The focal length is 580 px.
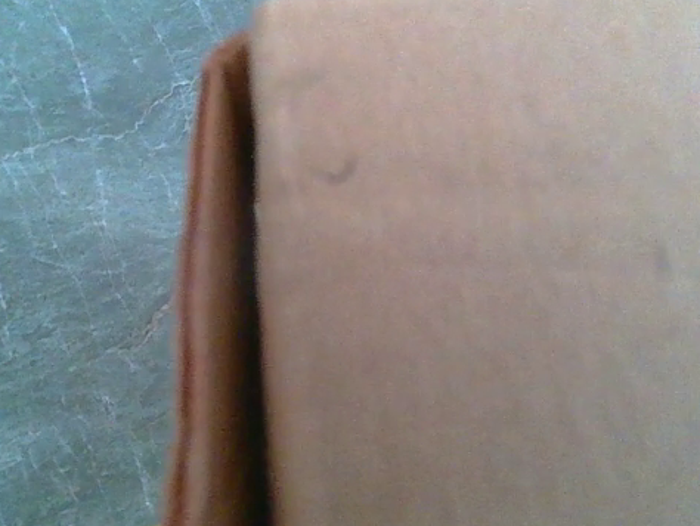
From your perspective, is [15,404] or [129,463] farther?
[129,463]

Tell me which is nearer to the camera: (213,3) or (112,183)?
(112,183)

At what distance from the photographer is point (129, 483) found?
0.522 ft

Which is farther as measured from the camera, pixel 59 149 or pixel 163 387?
pixel 163 387

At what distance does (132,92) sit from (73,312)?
0.064 metres

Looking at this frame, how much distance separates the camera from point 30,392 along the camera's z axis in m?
0.140

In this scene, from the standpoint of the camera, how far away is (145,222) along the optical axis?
0.164 meters

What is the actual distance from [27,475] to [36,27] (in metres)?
0.114

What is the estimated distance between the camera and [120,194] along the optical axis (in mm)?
158

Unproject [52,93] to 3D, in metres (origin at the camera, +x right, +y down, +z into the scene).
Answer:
(-0.077, -0.044, 0.145)

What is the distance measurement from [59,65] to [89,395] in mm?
88

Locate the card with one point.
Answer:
[495, 309]

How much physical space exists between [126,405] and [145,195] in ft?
0.198

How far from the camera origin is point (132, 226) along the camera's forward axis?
16.1cm

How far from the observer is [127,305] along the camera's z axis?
159 millimetres

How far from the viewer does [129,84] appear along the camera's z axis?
0.160 m

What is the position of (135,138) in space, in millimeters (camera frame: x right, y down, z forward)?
(-61, -36, 161)

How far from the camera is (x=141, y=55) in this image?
163 millimetres
